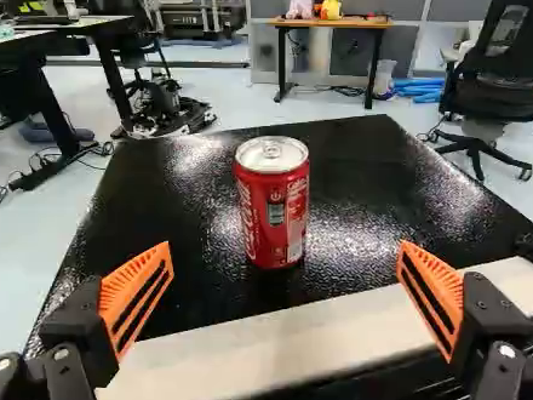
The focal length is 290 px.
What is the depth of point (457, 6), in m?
2.611
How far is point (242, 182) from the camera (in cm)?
21.3
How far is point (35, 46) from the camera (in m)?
1.391
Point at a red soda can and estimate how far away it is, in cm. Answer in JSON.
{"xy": [271, 163], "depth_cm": 20.8}
